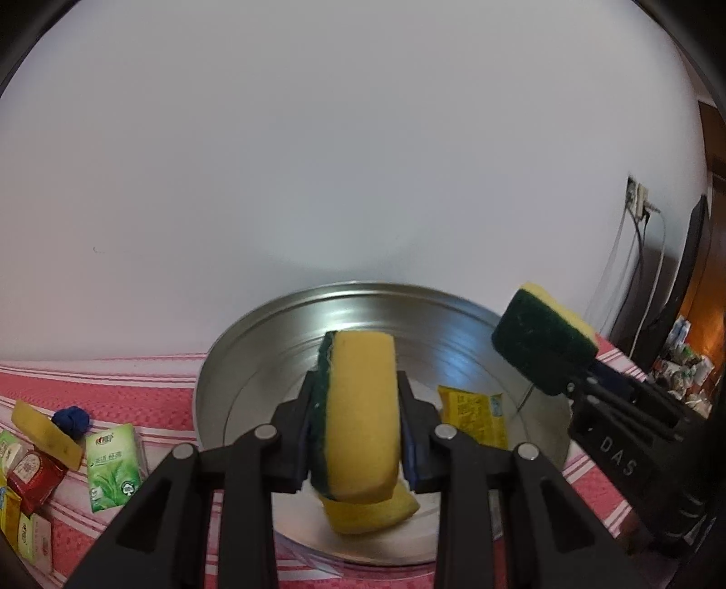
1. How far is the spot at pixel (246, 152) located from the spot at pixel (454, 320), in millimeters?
246 mm
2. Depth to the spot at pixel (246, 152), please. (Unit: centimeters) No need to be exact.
20 cm
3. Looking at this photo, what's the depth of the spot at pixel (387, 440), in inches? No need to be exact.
3 in
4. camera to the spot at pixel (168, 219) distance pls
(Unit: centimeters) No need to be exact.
20 cm
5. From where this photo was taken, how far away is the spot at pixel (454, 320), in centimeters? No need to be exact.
26 cm
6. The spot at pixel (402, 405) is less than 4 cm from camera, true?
no
